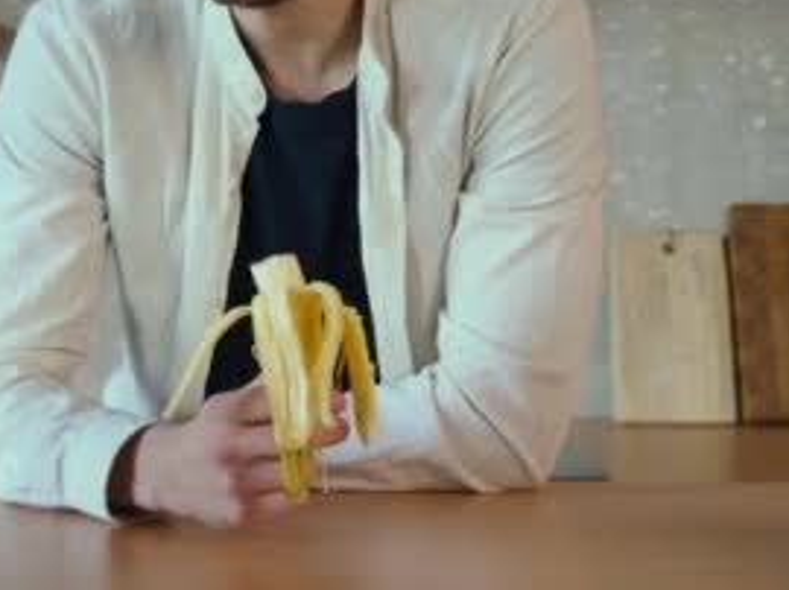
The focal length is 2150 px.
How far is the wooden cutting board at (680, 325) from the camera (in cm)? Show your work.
Edge pixels: (670, 228), (670, 424)
True size ≈ 27.9 cm
Size in the image = 424 - 228 = 196 px
Depth = focal length × true size / size in the image = 2150 × 27.9 / 196 = 306.0 cm
